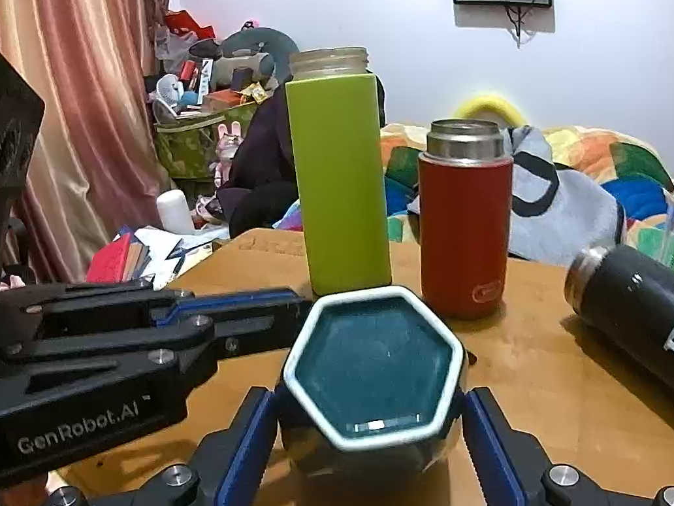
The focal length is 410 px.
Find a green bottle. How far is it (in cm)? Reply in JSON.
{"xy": [332, 91], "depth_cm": 22.7}
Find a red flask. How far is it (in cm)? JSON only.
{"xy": [466, 163], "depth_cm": 22.0}
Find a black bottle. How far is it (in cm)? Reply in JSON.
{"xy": [662, 321], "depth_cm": 17.6}
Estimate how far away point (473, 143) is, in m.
0.217
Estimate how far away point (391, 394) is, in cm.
10.9
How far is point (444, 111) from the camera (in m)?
1.653
